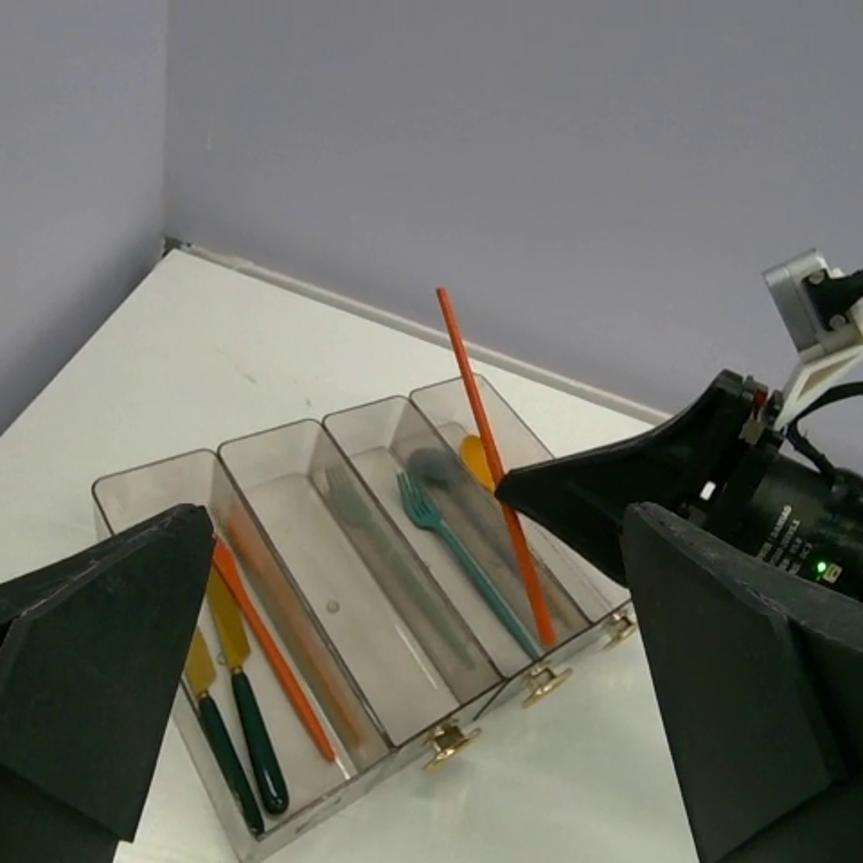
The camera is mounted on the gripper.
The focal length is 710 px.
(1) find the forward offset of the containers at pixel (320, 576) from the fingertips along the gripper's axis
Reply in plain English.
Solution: Ignoring sideways offset, the containers at pixel (320, 576) is ahead of the fingertips along the tool axis by 152 millimetres.
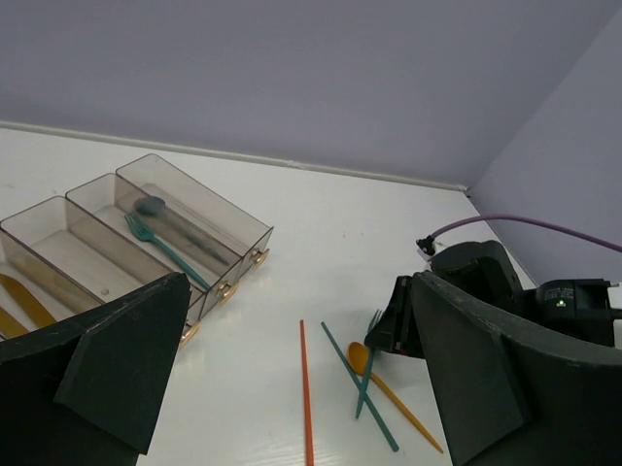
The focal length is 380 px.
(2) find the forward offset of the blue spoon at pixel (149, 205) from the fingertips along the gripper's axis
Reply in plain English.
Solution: Ignoring sideways offset, the blue spoon at pixel (149, 205) is ahead of the fingertips along the tool axis by 288 millimetres.
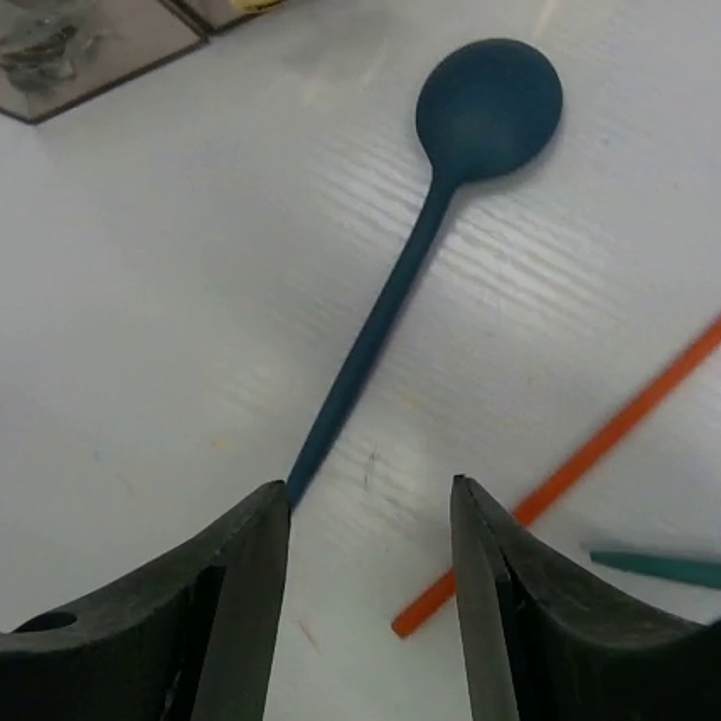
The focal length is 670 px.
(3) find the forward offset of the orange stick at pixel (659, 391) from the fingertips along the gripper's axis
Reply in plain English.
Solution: Ignoring sideways offset, the orange stick at pixel (659, 391) is ahead of the fingertips along the tool axis by 44 millimetres.
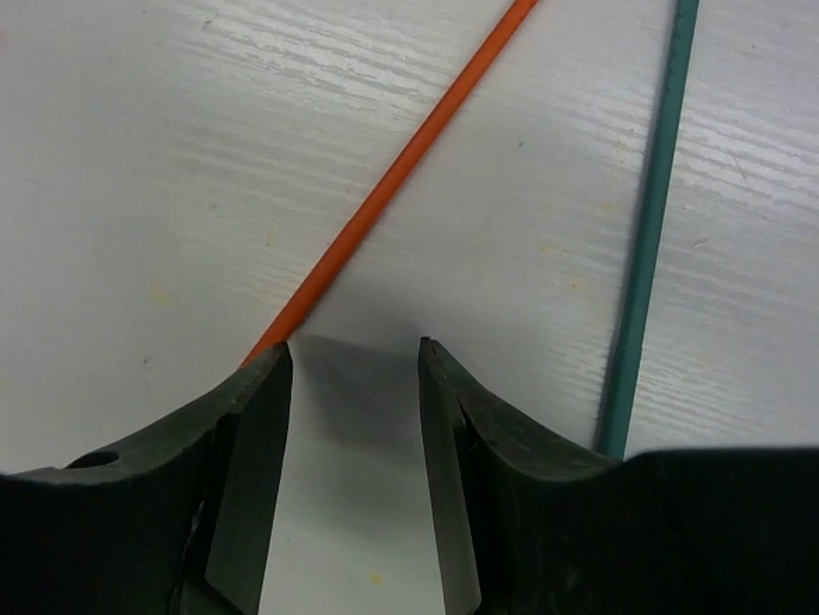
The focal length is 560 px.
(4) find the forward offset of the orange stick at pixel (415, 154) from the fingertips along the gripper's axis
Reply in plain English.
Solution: Ignoring sideways offset, the orange stick at pixel (415, 154) is ahead of the fingertips along the tool axis by 35 millimetres.
